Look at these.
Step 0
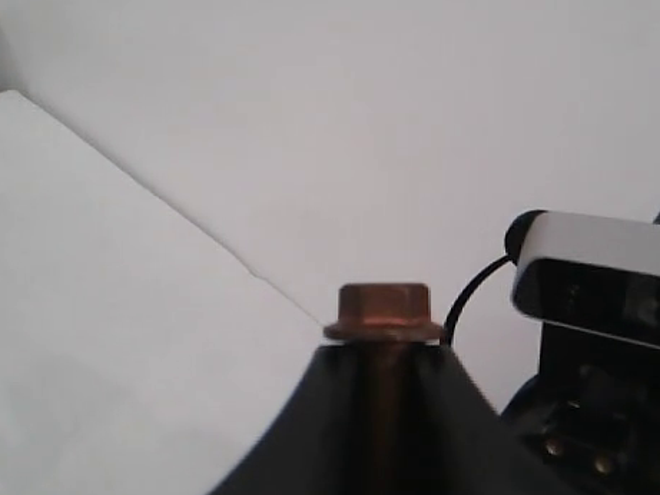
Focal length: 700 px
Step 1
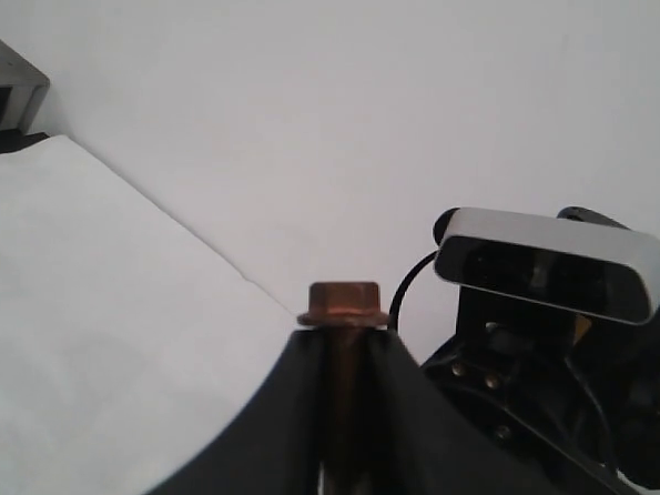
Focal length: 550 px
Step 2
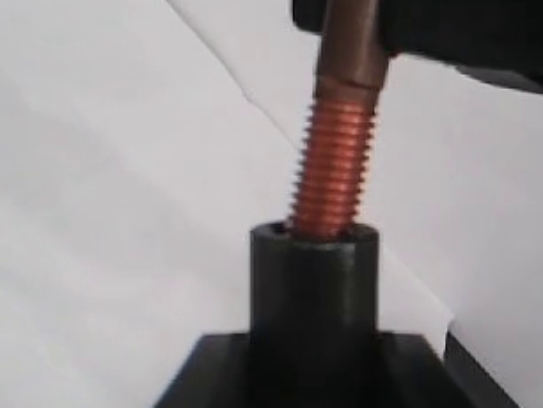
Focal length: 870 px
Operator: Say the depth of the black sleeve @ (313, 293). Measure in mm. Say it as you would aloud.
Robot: one hundred eight millimetres
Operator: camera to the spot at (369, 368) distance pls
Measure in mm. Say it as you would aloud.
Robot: one hundred twelve millimetres
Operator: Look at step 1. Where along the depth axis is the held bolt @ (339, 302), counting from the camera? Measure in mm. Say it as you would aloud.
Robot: one hundred twelve millimetres
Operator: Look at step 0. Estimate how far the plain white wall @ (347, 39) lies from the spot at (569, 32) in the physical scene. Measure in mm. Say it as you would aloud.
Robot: one hundred eighty-seven millimetres
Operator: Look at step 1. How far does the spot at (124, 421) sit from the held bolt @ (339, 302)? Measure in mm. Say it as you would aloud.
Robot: four hundred twenty-one millimetres
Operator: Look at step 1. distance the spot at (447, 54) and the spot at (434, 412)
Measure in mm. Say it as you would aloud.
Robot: five hundred forty-six millimetres
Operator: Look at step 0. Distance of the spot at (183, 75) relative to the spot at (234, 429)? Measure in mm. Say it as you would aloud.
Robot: three hundred twenty-eight millimetres
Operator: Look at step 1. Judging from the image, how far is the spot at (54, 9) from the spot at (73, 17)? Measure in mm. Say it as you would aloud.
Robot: twenty-six millimetres
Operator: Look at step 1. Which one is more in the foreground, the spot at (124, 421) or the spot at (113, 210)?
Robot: the spot at (124, 421)
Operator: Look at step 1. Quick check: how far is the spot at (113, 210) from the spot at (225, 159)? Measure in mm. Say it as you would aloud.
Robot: one hundred forty-six millimetres
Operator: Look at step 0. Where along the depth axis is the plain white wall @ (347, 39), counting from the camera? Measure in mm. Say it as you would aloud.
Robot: six hundred twelve millimetres
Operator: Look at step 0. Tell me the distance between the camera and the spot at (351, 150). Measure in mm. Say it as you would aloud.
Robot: six hundred fifty-three millimetres
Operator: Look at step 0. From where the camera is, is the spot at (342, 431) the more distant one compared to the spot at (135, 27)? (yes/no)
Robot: no
